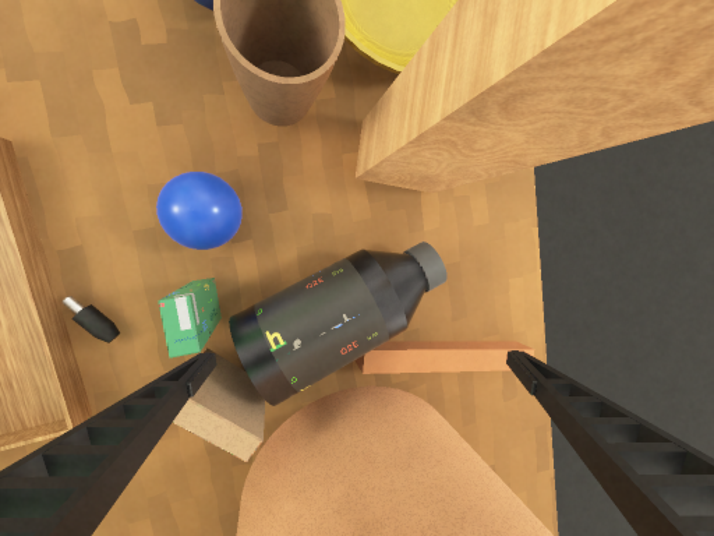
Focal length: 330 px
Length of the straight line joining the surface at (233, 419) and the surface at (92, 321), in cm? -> 10.1 centimeters
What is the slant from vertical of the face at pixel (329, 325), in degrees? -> 80 deg
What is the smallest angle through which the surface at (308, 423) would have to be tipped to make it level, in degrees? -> 90 deg
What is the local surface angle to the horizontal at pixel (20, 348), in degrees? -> 0 deg
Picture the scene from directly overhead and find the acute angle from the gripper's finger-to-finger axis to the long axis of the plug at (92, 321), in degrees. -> 48 deg
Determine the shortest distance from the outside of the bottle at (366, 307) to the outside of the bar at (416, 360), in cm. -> 0.6 centimeters
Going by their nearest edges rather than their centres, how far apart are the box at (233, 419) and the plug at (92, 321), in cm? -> 4.5 centimeters
